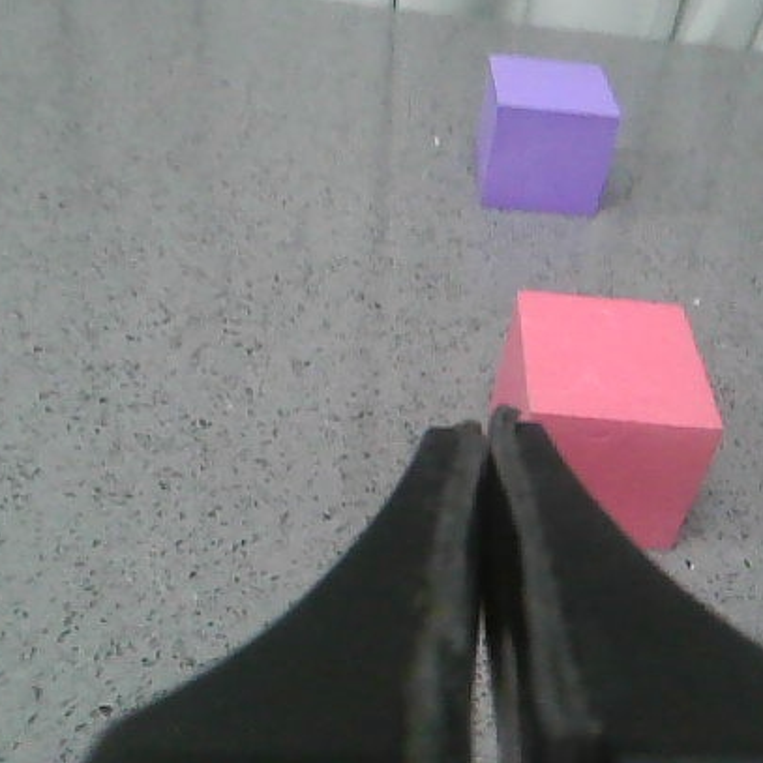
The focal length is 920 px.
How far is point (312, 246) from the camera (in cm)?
41.8
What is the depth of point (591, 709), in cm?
6.1
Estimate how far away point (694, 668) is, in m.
0.067
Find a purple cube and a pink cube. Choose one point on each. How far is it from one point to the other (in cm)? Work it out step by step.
Purple cube: pixel (550, 113), depth: about 43.6 cm
Pink cube: pixel (608, 372), depth: about 28.6 cm
Gap in the image plane: about 10.7 cm
Depth gap = 43.6 - 28.6 = 15.0 cm
Distance = sqrt(gap in the image plane^2 + depth gap^2) = sqrt(10.7^2 + 15.0^2) = 18.4 cm
